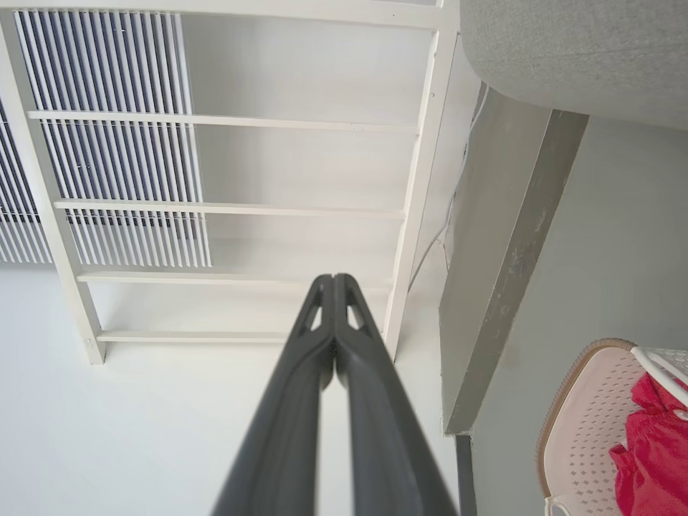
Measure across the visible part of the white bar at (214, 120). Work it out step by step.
True span ≈ 80.8 cm
Endpoints: (28, 113), (417, 129)
Apparent span = √((417 − 28)² + (129 − 113)²) = 389 px
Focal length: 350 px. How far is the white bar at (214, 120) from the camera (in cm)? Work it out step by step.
Depth = focal length × true span / apparent span = 350 × 80.8 / 389 = 72.7 cm
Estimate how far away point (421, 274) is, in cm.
109.8
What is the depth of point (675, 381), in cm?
31.6
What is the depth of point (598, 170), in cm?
56.8
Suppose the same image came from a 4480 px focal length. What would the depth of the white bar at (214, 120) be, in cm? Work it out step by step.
Depth = focal length × true span / apparent span = 4480 × 80.8 / 389 = 930.6 cm
